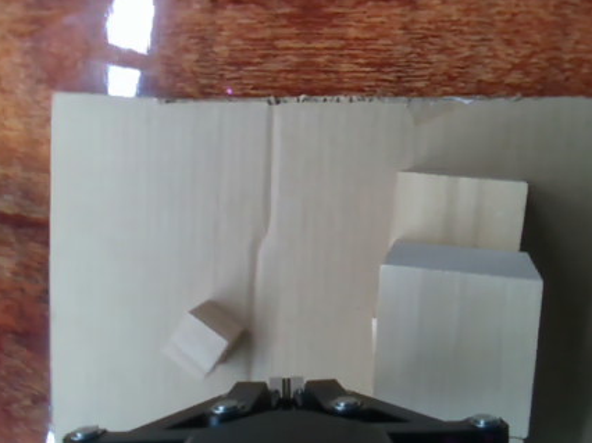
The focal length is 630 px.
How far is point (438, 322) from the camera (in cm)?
24.0
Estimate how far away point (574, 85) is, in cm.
33.4
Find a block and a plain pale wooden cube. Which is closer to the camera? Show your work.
Block: pixel (457, 313), depth ≈ 23.8 cm
Plain pale wooden cube: pixel (207, 331), depth ≈ 36.1 cm
Depths: 23.8 < 36.1
Answer: block
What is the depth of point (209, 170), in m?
0.38
